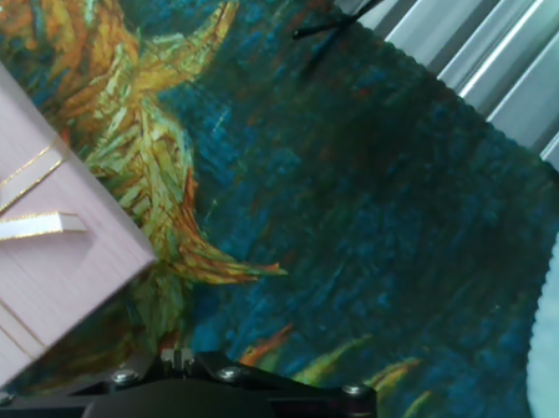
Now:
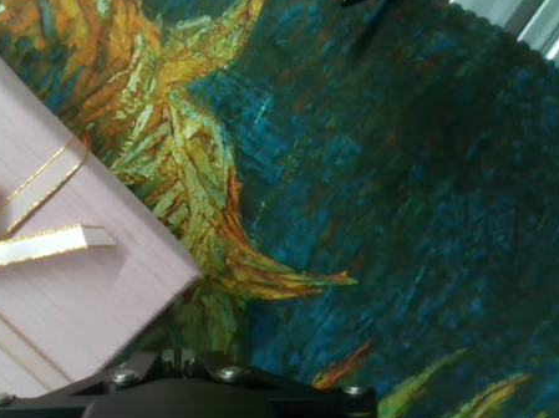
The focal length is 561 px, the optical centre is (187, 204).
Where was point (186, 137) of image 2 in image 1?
[153, 139]
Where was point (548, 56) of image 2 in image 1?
[460, 94]
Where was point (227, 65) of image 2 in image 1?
[193, 78]
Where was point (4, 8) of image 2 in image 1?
[1, 8]
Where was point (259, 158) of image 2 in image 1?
[214, 162]
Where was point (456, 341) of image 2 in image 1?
[363, 326]
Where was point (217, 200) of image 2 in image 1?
[175, 196]
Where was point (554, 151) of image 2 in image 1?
[458, 175]
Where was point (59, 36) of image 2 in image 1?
[48, 39]
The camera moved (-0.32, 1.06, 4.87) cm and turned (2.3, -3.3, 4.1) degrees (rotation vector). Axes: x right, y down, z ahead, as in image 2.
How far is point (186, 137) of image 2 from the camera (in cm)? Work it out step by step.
In image 1: (153, 139)
Lens distortion: small
Without the rotation = (153, 139) rotated by (-2.3, 3.3, -4.1) degrees = (182, 163)
Parallax in y = 163 - 137 = 26 px
Pixels from centre = 163 - 204 = -41 px
Depth = (focal length · move down - pixels from centre · move ahead) / parallax = (561 · 1.06 - (-41) · 4.87) / 26 = (594.66 - (-199.67)) / 26 = 794.33 / 26 = 30.6 cm
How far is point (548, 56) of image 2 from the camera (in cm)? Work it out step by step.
In image 1: (460, 94)
Lens distortion: small
Without the rotation = (460, 94) rotated by (-2.3, 3.3, -4.1) degrees = (491, 94)
Parallax in x = 491 - 548 = -57 px
Pixels from centre = 491 - 187 = 304 px
Depth = (focal length · move right - pixels from centre · move ahead) / parallax = (561 · (-0.32) - 304 · 4.87) / (-57) = (-179.52 - 1480.48) / (-57) = -1660 / (-57) = 29.1 cm
